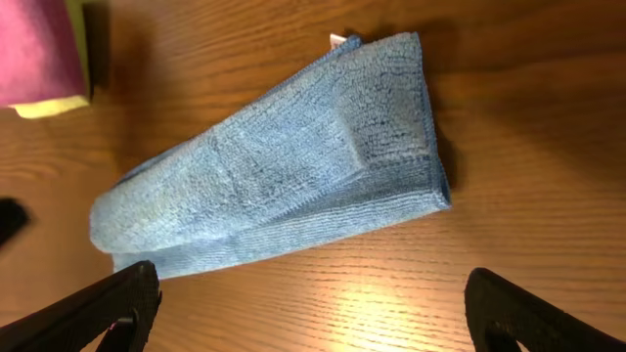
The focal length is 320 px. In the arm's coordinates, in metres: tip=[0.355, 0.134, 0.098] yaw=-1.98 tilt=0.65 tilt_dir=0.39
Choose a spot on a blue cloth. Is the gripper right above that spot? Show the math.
Blue cloth: at (316, 170)
Where the gripper would land: (398, 235)
Gap right in the image ≈ -0.045 m
Gap up in the image ≈ 0.038 m
Image right, in the arm's axes = (cos(yaw), sin(yaw)) = (cos(-1.98), sin(-1.98)) = (-0.398, -0.917)
Image up, in the arm's axes = (-sin(yaw), cos(yaw)) = (0.917, -0.398)
Move = gap right * image right + gap up * image up = -0.045 * (-0.398, -0.917) + 0.038 * (0.917, -0.398) = (0.053, 0.026) m
Goal = tip + move = (0.355, 0.134) + (0.053, 0.026) = (0.408, 0.160) m
Length of the move = sqrt(0.053^2 + 0.026^2) = 0.059 m
Lined up (within 0.02 m)? 0.059 >= 0.02, so no
